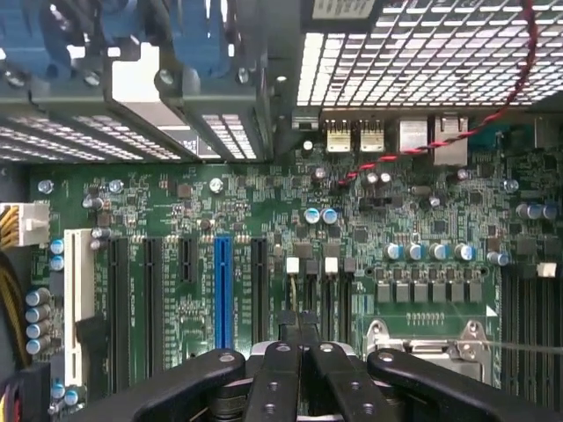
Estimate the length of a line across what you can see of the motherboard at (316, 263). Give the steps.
Physical size ≈ 29.8 cm
Opposite edges: (32, 269), (549, 259)
Size in pixels = √((549 - 32)² + (269 - 259)²) = 517 px
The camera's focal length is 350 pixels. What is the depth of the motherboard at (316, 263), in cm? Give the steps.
Depth = focal length · physical size / size in pixels = 350 · 29.8 / 517 = 20.2 cm
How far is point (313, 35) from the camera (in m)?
0.10
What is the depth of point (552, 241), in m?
0.20
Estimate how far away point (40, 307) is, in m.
0.20
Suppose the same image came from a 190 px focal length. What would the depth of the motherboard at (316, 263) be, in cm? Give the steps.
Depth = focal length · physical size / size in pixels = 190 · 29.8 / 517 = 11.0 cm
